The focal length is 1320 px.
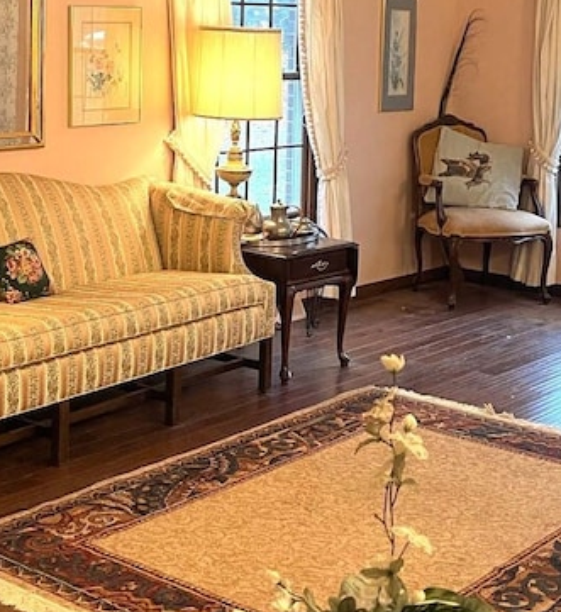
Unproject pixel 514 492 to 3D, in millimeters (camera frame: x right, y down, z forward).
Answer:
(786, 627, 4431)

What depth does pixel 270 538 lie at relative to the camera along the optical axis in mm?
4046

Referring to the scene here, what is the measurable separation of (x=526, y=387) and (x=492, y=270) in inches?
87.5

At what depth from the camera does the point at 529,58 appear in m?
7.53

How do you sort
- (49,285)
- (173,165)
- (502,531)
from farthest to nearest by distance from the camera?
(173,165)
(49,285)
(502,531)

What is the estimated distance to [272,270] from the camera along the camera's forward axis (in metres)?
5.67

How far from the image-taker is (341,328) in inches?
234

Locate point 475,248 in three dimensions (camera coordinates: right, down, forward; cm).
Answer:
(117, -34, 785)

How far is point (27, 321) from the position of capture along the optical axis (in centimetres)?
458

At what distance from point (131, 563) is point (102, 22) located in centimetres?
267

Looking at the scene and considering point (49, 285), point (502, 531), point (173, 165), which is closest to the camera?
point (502, 531)

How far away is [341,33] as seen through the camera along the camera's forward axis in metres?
6.81

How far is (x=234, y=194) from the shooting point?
595 centimetres

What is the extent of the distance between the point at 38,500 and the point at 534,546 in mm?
1598

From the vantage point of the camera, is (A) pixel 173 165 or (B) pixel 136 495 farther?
(A) pixel 173 165

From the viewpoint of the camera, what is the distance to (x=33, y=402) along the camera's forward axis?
454 centimetres

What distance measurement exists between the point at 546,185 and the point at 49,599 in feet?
15.1

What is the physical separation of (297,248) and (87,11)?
4.41 feet

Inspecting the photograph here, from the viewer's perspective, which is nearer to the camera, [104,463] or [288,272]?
[104,463]

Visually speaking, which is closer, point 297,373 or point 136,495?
point 136,495

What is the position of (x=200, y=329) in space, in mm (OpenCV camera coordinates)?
(-307, 91, 5168)

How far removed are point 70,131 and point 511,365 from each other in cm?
224

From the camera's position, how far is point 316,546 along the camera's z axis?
156 inches
